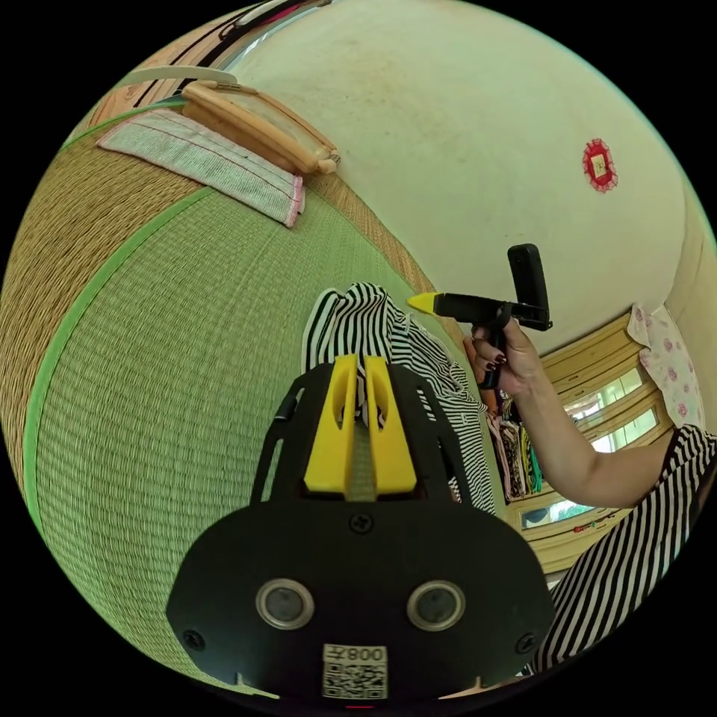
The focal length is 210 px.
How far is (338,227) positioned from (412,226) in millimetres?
546

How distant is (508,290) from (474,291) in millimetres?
239

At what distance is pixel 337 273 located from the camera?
0.358m

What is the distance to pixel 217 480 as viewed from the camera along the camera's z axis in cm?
11.6

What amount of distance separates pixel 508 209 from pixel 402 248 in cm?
55.1

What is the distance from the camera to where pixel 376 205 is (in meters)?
0.733

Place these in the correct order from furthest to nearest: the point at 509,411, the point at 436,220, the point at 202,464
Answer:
the point at 509,411
the point at 436,220
the point at 202,464

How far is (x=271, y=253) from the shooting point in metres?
0.241

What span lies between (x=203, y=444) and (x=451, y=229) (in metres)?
1.090

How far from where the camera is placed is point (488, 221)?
72.1cm

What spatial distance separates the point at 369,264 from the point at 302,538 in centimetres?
53.5

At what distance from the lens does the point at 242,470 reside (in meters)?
0.134

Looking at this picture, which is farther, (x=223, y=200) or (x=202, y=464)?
(x=223, y=200)

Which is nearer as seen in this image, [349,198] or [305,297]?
[305,297]

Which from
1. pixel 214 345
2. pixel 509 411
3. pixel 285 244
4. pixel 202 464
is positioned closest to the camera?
pixel 202 464

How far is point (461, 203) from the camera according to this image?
26.55 inches

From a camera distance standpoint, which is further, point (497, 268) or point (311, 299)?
point (497, 268)

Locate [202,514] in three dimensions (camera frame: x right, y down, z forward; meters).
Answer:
(-0.107, 0.103, 0.095)

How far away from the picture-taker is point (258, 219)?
0.240 m

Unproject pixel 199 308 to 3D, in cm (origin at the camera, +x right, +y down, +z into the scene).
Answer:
(-14.0, -4.7, 14.8)

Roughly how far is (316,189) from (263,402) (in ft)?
1.851

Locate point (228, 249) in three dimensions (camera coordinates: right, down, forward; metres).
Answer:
(-0.148, -0.127, 0.189)

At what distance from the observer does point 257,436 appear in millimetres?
156
